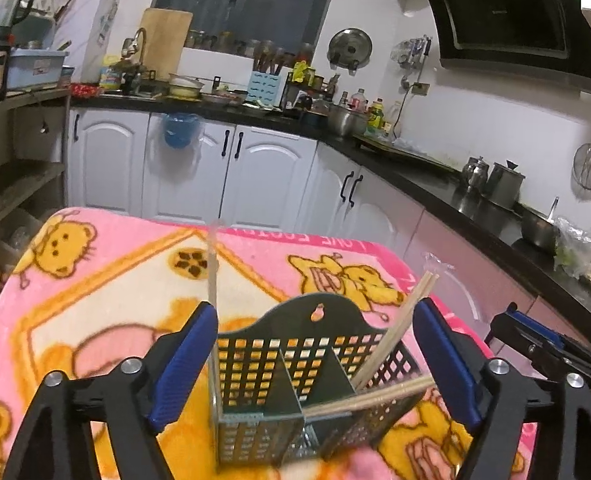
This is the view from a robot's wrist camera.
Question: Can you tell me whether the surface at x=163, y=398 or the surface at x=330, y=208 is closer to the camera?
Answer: surface at x=163, y=398

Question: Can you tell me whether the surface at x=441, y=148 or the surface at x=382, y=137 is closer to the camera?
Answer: surface at x=441, y=148

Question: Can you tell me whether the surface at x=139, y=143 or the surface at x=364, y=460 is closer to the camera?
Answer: surface at x=364, y=460

